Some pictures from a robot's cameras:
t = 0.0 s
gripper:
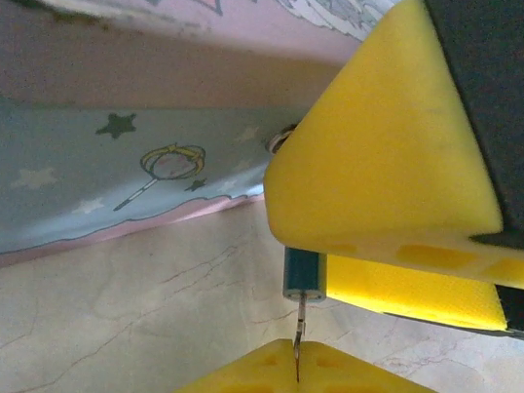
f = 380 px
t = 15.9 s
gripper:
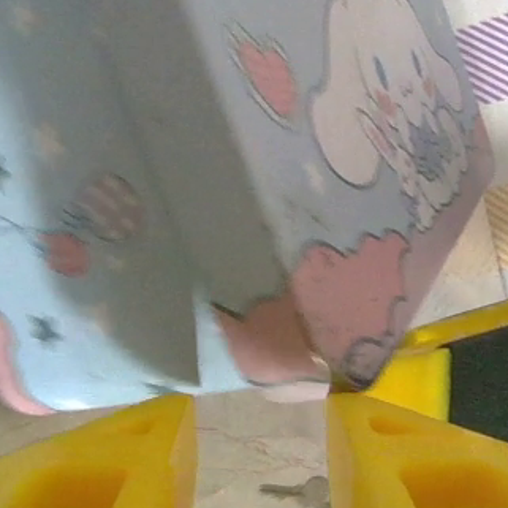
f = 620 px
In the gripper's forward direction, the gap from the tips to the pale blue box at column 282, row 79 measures 2.7 cm.
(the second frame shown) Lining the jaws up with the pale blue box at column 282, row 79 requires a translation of 0.3 cm to the right and 4.6 cm up.
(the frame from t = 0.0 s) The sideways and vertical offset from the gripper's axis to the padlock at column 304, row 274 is 0.1 cm to the right and 1.9 cm up.
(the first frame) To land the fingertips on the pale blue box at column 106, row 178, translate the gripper 3.7 cm to the left, 4.7 cm up and 0.1 cm forward.
